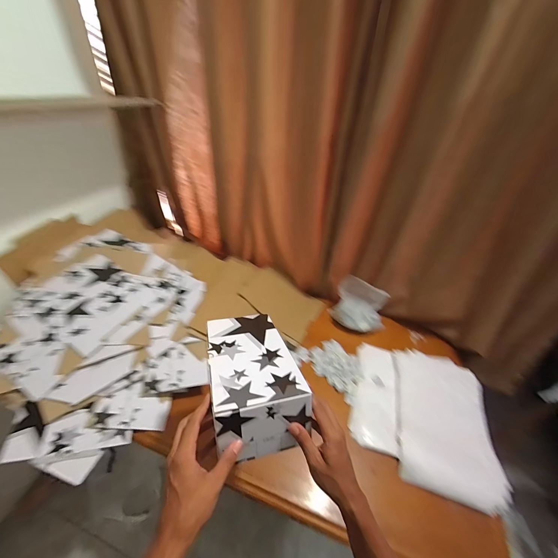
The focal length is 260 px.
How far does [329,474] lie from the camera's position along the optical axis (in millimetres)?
371

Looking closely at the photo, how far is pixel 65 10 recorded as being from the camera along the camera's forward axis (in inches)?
34.93

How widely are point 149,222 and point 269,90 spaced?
91.7 centimetres

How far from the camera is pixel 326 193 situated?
938 millimetres

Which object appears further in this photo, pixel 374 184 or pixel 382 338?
pixel 382 338

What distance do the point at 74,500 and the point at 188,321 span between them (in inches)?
42.82

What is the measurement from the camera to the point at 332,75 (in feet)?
2.337

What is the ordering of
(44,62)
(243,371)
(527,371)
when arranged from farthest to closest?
1. (527,371)
2. (44,62)
3. (243,371)

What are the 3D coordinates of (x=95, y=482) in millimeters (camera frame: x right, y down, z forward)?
(-862, 955, 1241)

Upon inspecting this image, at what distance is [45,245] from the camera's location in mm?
1005

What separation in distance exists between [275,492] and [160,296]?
69.8 cm

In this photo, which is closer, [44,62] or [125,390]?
[125,390]

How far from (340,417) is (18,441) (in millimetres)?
868

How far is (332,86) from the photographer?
0.729 metres

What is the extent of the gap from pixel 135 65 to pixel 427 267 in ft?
4.535

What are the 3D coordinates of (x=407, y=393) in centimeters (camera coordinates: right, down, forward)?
(42.6, 38.0, 87.9)

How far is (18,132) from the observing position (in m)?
0.837

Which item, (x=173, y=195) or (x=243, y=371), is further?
(x=173, y=195)

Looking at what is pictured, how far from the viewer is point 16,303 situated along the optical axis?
34.58 inches

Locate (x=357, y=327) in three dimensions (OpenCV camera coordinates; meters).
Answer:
(0.319, 0.196, 1.070)

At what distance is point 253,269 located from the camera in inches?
46.71

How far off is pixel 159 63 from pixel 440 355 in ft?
4.764

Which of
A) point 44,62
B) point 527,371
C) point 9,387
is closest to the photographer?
point 9,387
